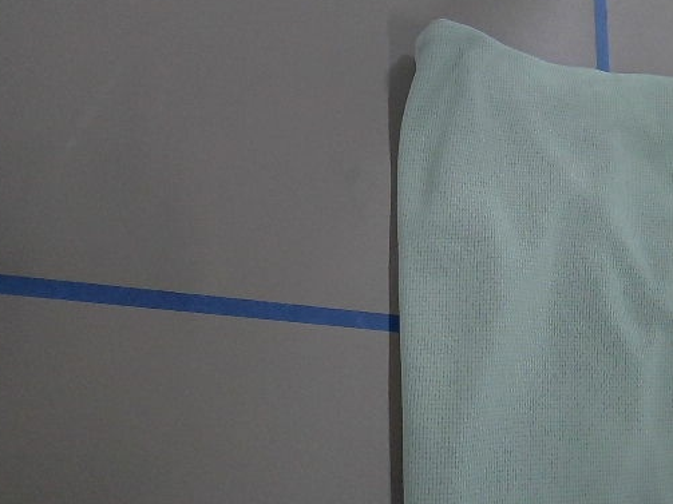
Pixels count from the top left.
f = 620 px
What's the spatial distance between the surface at (284, 321) and the shirt near (581, 338)?
Options: 680 mm | 178 mm | 435 mm | 278 mm
178 mm
How far is the surface at (213, 62) from me, looking through this camera?
Options: 185 mm | 370 mm | 92 mm
370 mm
I want the one farther from the camera, the surface at (143, 387) or the surface at (181, 48).
Options: the surface at (143, 387) | the surface at (181, 48)
the surface at (181, 48)
Does the shirt near (581, 338) fall at a range of less than 260 mm from the camera?
Options: No | Yes
No
Depth reading at the surface at (284, 321)?
Options: 341 mm | 682 mm
341 mm
